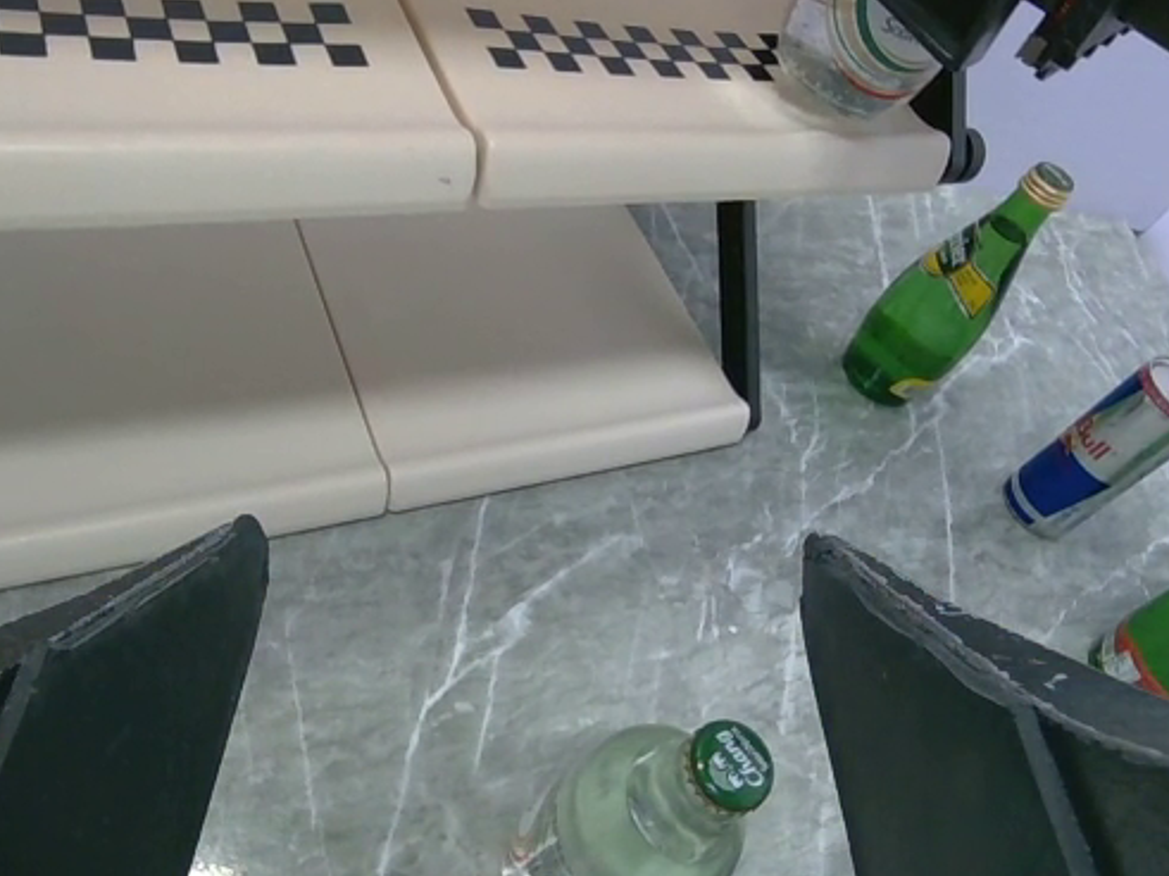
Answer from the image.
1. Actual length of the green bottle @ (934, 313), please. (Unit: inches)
close to 7.3 inches
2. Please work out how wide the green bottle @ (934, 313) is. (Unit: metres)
I'd estimate 0.053 metres.
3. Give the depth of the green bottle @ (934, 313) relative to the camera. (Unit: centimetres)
Roughly 59.3 centimetres.
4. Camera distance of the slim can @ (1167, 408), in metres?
Its depth is about 0.534 metres.
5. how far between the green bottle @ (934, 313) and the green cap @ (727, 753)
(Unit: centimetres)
Straight line: 40.7 centimetres.
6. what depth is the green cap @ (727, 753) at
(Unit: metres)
It's roughly 0.276 metres from the lens.
